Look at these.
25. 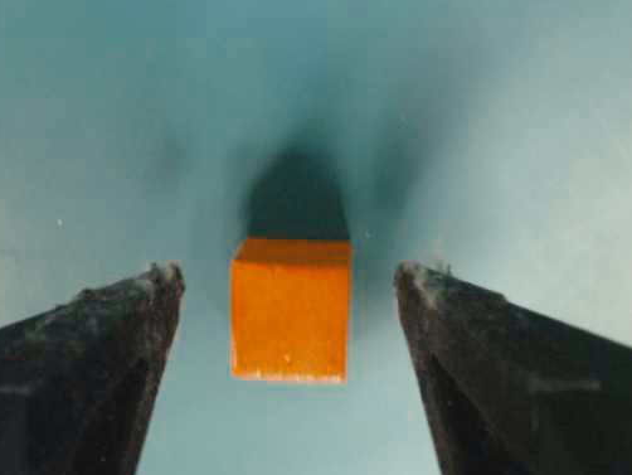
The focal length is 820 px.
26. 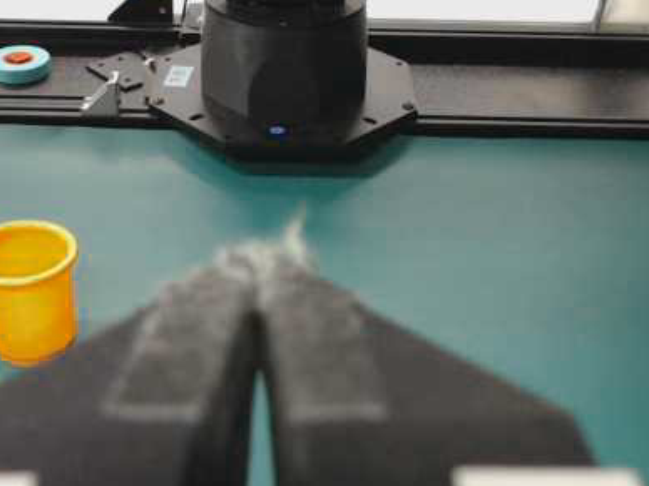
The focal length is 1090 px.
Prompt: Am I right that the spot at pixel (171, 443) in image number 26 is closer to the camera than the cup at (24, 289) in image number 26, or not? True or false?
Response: true

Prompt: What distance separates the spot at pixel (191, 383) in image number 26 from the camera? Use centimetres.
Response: approximately 10.2 cm

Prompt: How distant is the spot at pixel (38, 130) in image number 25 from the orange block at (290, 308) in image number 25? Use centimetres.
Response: approximately 7.2 cm

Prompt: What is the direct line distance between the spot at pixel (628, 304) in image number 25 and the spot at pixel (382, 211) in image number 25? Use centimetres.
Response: approximately 6.0 cm

